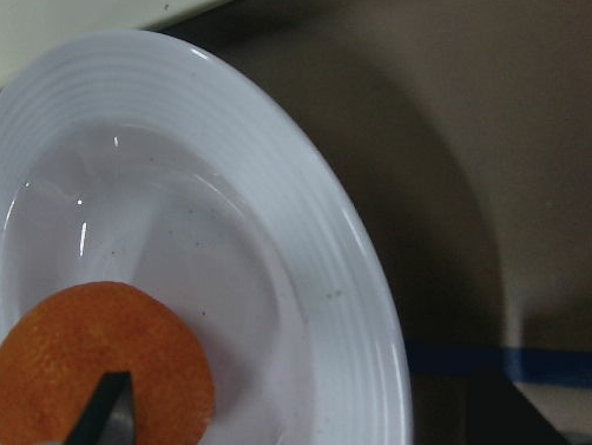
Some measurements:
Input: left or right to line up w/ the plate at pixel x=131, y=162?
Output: left
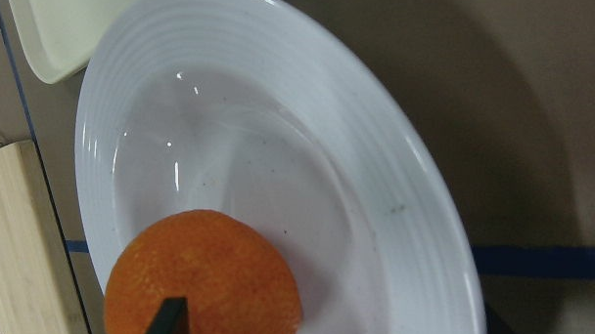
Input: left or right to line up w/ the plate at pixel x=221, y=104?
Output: left
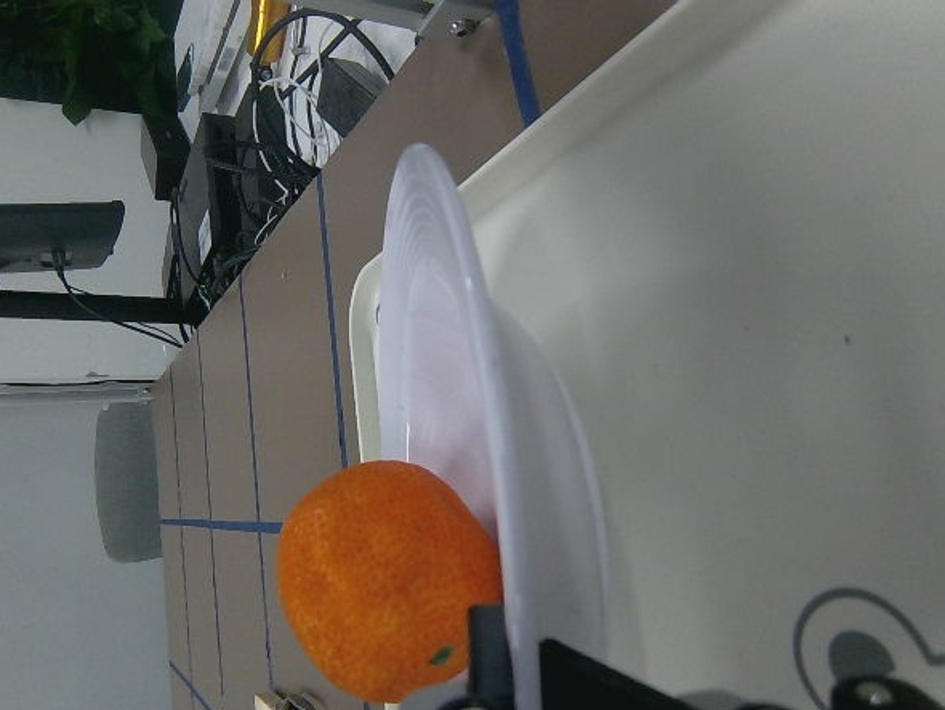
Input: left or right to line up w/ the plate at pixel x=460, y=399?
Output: left
